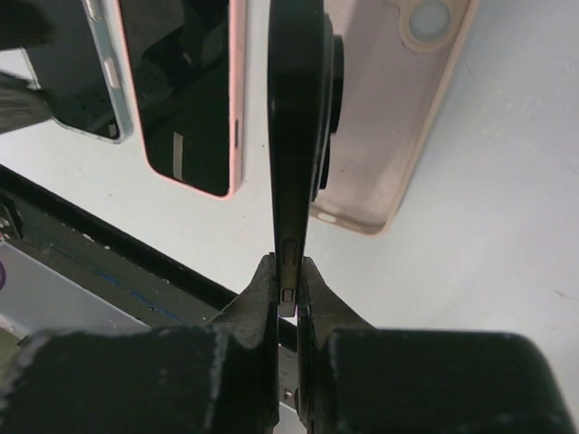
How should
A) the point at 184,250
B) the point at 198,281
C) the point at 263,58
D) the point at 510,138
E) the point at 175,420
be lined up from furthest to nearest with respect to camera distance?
the point at 198,281 → the point at 184,250 → the point at 263,58 → the point at 510,138 → the point at 175,420

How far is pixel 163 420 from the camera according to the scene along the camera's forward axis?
0.030 m

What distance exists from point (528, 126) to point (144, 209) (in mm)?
287

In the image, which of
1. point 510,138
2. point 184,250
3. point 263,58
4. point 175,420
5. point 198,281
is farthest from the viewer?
point 198,281

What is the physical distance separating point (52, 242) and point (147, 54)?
1.082ft

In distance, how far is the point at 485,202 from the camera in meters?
0.187

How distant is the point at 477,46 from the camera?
0.486ft

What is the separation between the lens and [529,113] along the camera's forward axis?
0.509 ft

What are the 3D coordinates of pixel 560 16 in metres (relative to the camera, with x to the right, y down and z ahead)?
(0.101, -0.077, 0.133)

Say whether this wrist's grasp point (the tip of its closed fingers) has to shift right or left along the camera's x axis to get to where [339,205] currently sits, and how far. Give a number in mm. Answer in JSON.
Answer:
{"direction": "right", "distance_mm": 31}

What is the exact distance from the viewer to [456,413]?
30mm

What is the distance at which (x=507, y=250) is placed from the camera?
0.653 feet

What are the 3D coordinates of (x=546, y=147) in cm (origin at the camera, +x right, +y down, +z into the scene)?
(11.6, -3.3, 16.1)

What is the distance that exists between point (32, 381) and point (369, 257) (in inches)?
8.83

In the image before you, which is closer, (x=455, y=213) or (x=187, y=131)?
(x=455, y=213)

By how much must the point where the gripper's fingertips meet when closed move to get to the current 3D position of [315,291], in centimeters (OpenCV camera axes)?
(0.7, 0.3, -5.1)

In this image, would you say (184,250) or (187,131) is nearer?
(187,131)

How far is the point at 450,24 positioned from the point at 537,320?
18.4 cm

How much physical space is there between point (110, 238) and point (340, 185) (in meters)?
0.277

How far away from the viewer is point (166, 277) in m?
0.371

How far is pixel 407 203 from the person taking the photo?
206mm

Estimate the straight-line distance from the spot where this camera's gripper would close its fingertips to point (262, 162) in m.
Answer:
0.099

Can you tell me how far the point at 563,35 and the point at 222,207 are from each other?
218 millimetres

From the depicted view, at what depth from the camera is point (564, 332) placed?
8.50 inches

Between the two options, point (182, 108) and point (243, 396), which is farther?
point (182, 108)

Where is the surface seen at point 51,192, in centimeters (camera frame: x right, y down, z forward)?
(-25.4, -2.9, 36.7)

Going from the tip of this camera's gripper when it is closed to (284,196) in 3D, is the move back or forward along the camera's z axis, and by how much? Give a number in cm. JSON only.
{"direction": "back", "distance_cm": 8.1}
